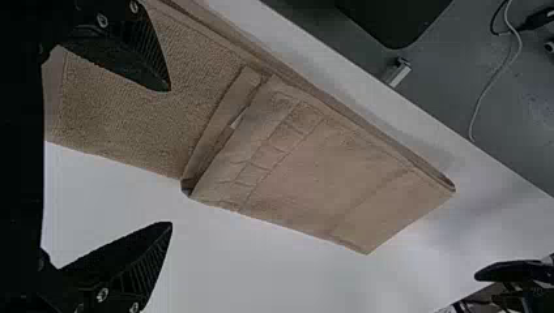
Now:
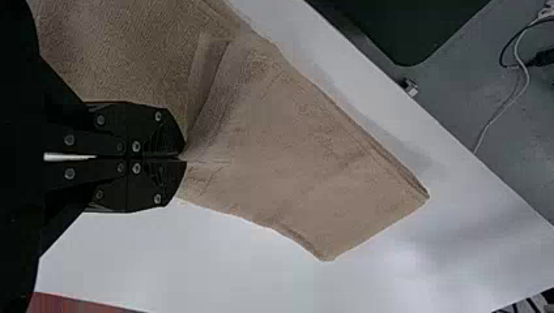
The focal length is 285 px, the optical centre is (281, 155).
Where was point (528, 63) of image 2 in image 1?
[519, 27]
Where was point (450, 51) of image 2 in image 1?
[439, 25]
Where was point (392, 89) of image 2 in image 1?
[390, 94]
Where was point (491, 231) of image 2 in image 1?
[496, 208]
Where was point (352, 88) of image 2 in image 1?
[352, 96]
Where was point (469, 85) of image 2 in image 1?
[462, 57]
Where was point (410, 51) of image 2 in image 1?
[401, 34]
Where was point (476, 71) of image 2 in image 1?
[467, 42]
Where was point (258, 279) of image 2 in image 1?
[277, 278]
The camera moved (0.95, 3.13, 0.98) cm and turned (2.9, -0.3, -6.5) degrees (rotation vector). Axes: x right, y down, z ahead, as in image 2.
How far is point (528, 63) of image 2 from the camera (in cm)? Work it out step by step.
In image 1: (519, 27)
Lens distortion: small
Corrected for the turn = (519, 27) rotated by (-2.9, 0.3, 6.5) degrees = (529, 71)
Disparity in y = 71 - 63 = 8 px, too small to triangulate
Estimated depth ≈ 118.6 cm
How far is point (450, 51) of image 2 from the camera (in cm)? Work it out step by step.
In image 1: (439, 25)
Lens distortion: small
Corrected for the turn = (439, 25) rotated by (-2.9, 0.3, 6.5) degrees = (450, 60)
Disparity in y = 60 - 51 = 9 px, too small to triangulate
Estimated depth ≈ 113.1 cm
